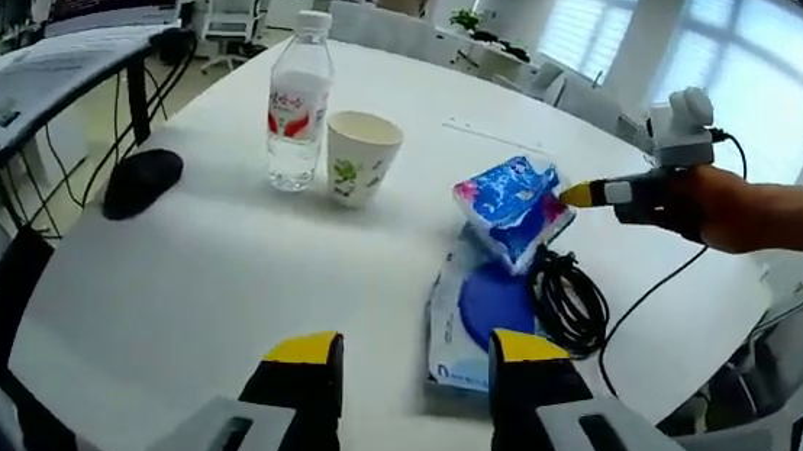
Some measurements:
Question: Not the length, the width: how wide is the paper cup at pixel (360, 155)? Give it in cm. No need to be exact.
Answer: about 6cm

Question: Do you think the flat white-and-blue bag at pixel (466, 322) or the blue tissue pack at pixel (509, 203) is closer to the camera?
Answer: the flat white-and-blue bag

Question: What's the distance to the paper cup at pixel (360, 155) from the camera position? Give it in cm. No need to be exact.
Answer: about 26cm

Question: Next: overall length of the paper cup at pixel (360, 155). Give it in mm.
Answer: about 93mm

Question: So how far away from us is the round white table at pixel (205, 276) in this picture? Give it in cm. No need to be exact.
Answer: about 19cm

